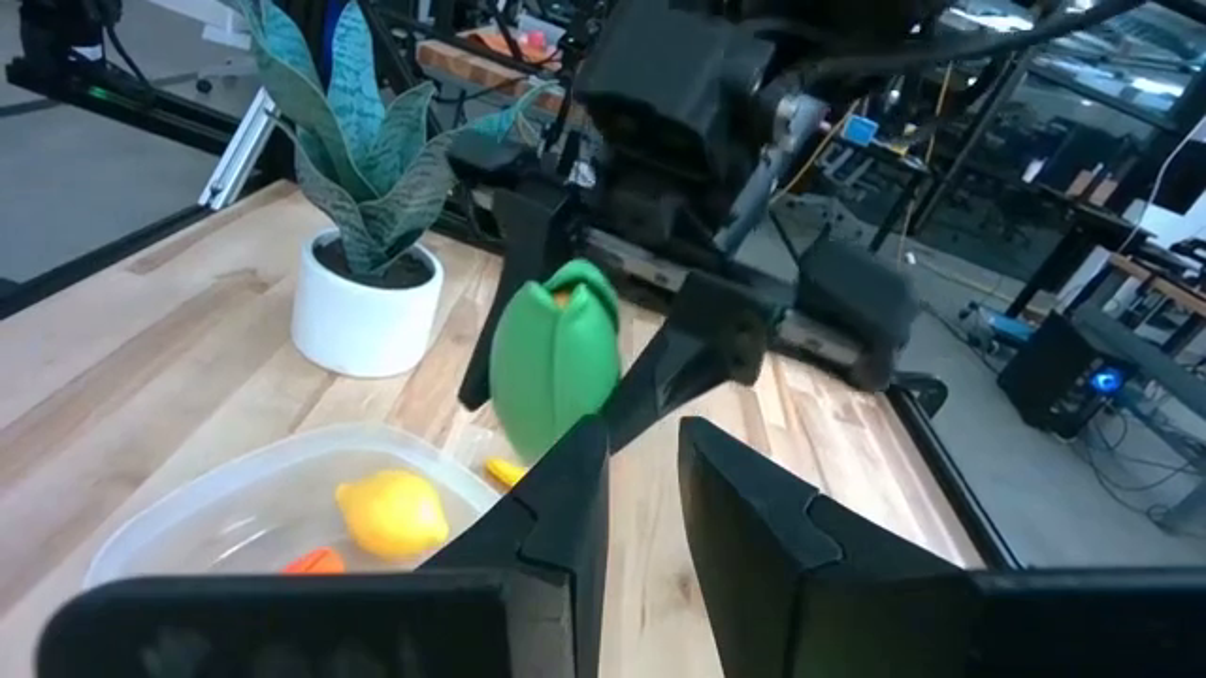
- Bucketing x into two bins where bin 0 is the left half, which does the smooth white pot at (362, 326) fall in, column 0 or column 1? Answer in JSON.
- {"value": "column 0"}
- Scanning this photo from bottom to top, which of the plant at (374, 172) or the yellow lemon at (387, 501) do you reach last? Answer in JSON.
- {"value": "the plant"}
